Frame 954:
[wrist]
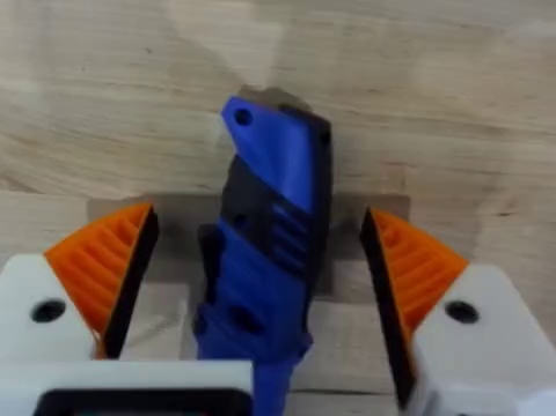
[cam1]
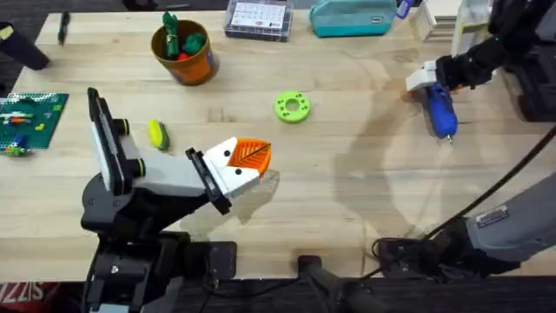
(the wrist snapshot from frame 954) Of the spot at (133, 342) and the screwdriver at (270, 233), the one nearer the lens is the screwdriver at (270, 233).
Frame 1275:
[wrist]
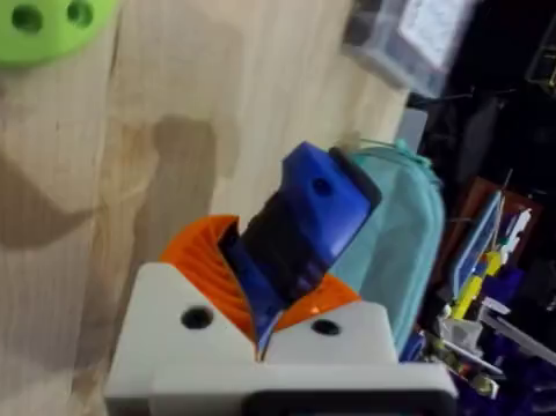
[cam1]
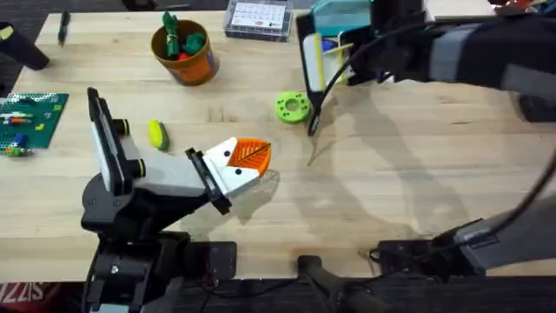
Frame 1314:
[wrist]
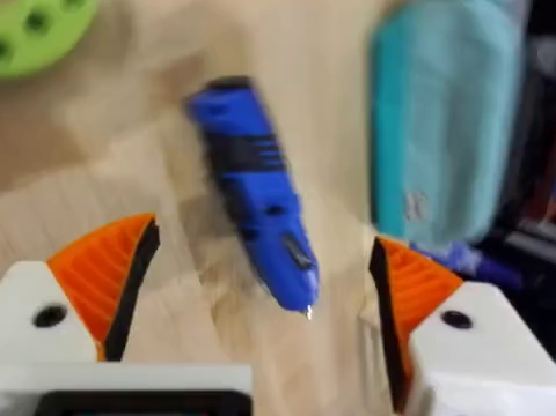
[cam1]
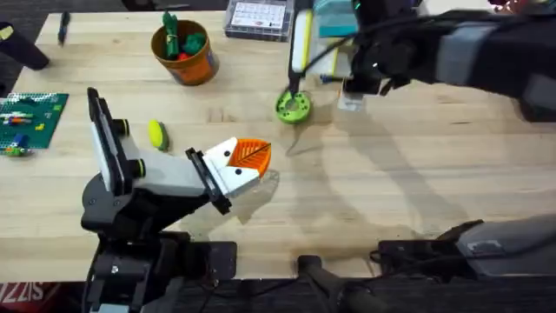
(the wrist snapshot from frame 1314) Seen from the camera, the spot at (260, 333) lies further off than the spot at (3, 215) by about 177 mm.
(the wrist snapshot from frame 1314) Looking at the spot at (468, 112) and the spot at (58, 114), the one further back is the spot at (468, 112).
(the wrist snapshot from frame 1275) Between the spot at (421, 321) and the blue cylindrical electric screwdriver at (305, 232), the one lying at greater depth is the spot at (421, 321).
